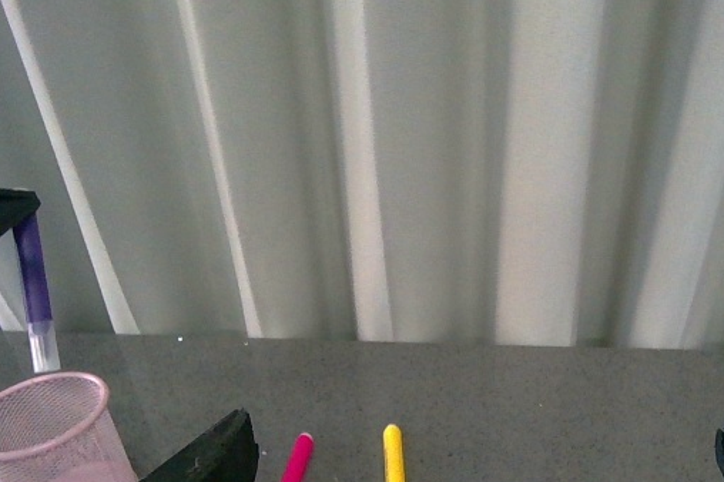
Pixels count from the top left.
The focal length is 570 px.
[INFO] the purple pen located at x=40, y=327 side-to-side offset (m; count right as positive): -0.27
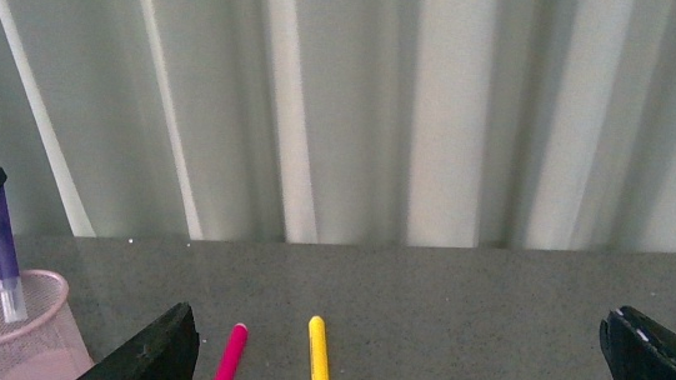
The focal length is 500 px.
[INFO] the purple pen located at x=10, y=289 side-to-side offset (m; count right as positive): -0.30
